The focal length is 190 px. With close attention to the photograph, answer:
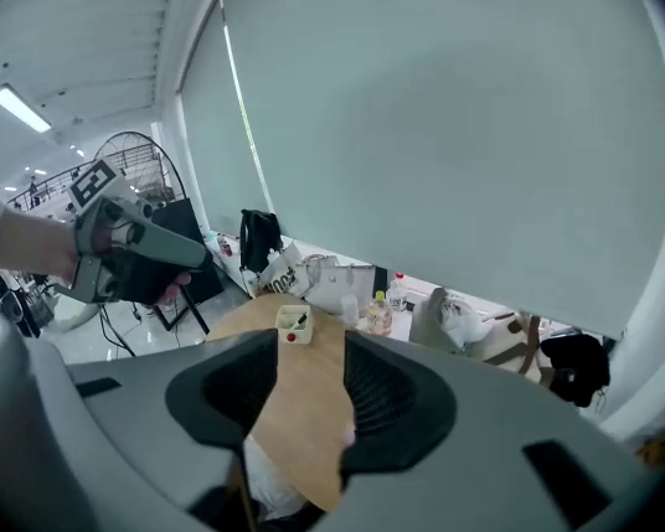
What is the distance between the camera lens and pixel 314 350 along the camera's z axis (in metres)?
0.690

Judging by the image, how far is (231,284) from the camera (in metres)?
2.035

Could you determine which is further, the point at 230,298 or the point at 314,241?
the point at 230,298

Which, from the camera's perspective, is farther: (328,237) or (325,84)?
(328,237)

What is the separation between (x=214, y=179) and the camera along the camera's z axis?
1.801 meters

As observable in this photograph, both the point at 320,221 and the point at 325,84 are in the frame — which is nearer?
the point at 325,84

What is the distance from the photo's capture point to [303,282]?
925mm

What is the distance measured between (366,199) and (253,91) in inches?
39.45

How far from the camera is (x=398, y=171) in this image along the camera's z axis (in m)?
0.557

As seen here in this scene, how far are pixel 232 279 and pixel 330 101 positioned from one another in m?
2.104

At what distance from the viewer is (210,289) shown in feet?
5.983

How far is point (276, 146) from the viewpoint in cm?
90.3

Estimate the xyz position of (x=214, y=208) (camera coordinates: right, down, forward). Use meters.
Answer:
(-1.644, -0.764, 2.226)

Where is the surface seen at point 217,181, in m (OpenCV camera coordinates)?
(-1.280, -0.921, 1.733)

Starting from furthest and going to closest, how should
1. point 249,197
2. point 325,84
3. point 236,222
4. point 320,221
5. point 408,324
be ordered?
point 236,222 > point 249,197 > point 320,221 > point 408,324 > point 325,84

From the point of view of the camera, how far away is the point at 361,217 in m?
0.754

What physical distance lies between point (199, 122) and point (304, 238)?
2105 mm

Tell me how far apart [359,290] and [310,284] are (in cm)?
23.6

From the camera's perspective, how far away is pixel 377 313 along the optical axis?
0.713 meters

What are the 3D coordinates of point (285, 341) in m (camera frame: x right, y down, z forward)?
(-0.181, 0.306, 0.722)

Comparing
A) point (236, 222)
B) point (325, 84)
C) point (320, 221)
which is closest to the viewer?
point (325, 84)

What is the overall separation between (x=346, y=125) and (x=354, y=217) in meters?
0.370

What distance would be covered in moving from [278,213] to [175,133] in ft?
9.285
